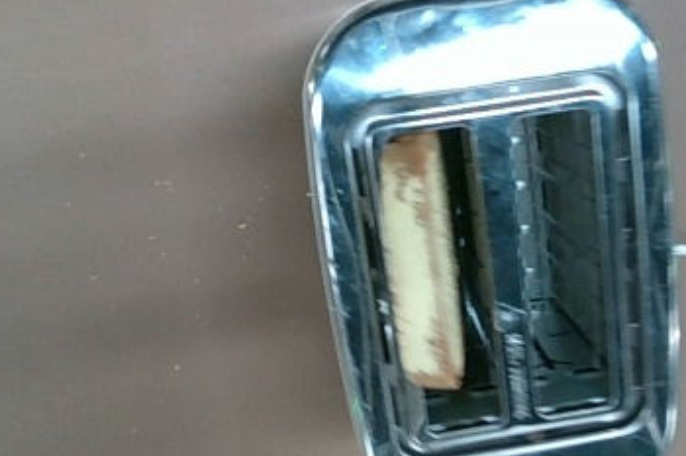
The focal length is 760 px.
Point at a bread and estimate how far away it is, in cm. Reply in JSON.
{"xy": [420, 257], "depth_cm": 32.0}
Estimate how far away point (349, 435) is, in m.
0.537
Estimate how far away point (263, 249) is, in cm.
49.8
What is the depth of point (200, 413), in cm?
52.3
